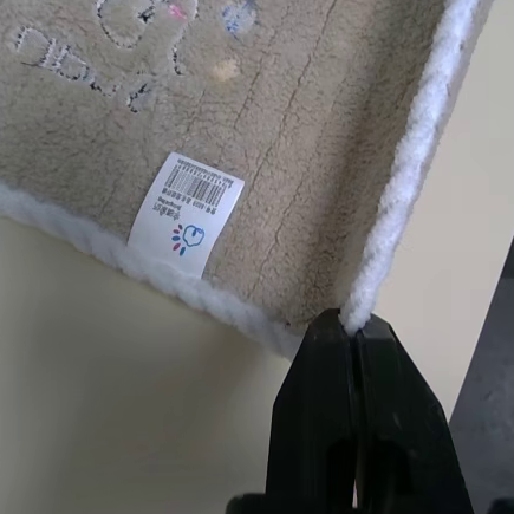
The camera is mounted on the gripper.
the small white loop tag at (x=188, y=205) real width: 2.5 centimetres
